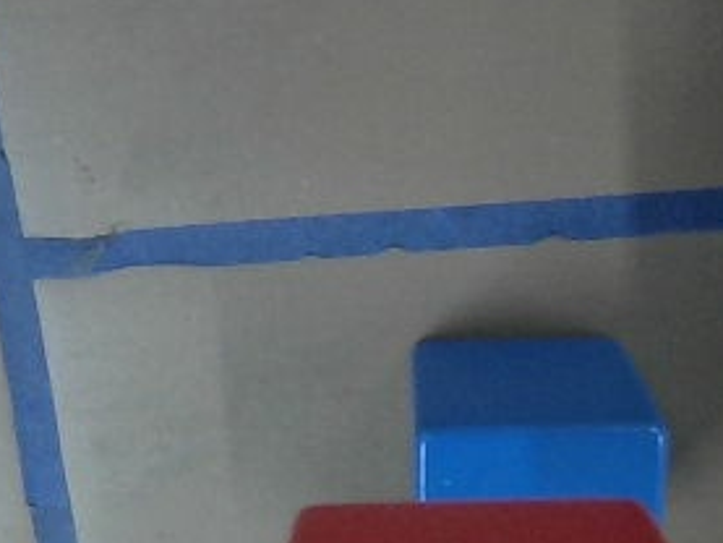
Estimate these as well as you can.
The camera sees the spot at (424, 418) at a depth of 0.24 m.
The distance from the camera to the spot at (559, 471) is 0.23 m.
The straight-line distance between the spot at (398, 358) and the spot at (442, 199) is 0.04 m.
